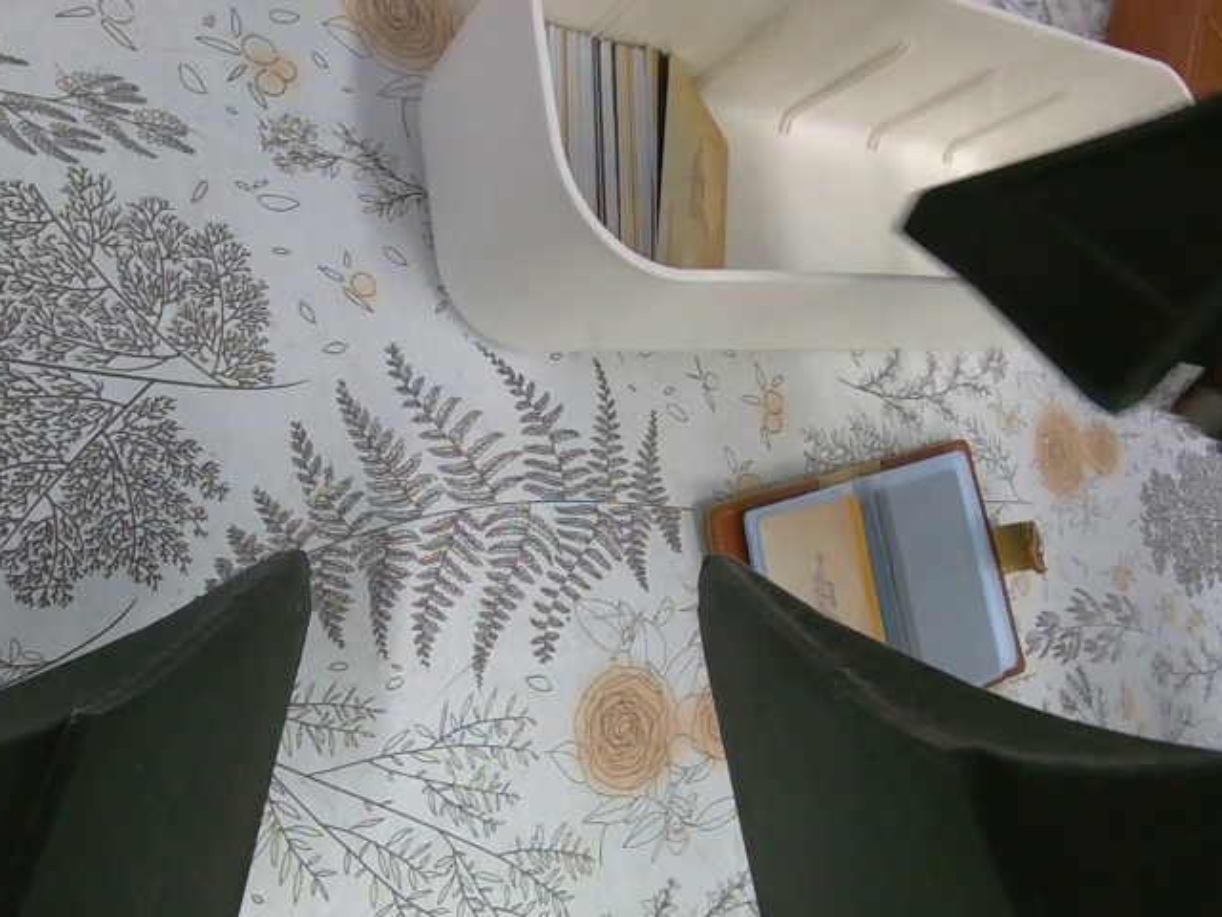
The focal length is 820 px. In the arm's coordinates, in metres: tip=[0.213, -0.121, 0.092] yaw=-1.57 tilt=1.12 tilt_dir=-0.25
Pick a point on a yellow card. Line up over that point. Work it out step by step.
Yellow card: at (823, 560)
Going straight down, the gripper lands at: (361, 586)
Offset right in the picture ~ 0.169 m
Offset up in the picture ~ 0.013 m
Picture right, in the arm's axes = (cos(yaw), sin(yaw)) = (cos(-1.57), sin(-1.57)) = (0.001, -1.000)
Picture up, in the arm's axes = (-sin(yaw), cos(yaw)) = (1.000, 0.001)
Move = offset right * picture right + offset up * picture up = 0.169 * (0.001, -1.000) + 0.013 * (1.000, 0.001) = (0.013, -0.169) m
Goal = tip + move = (0.213, -0.121) + (0.013, -0.169) = (0.226, -0.290) m
Length of the move = sqrt(0.013**2 + (-0.169)**2) = 0.169 m
Lined up already (within 0.02 m)? 0.169 >= 0.02, so no
